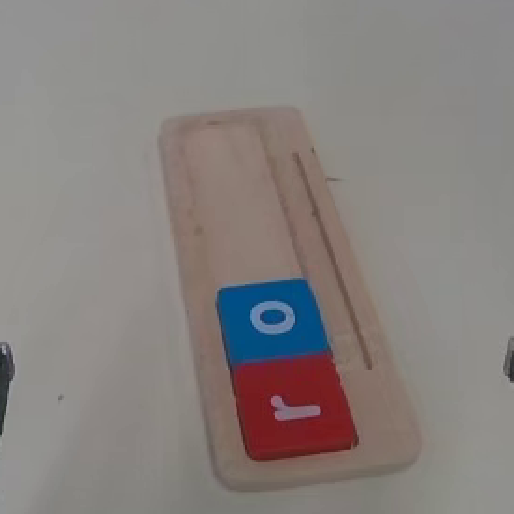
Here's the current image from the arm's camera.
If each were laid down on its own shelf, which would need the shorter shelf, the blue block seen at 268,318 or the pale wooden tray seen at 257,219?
the blue block
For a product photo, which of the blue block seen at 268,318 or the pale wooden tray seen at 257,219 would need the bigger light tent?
the pale wooden tray
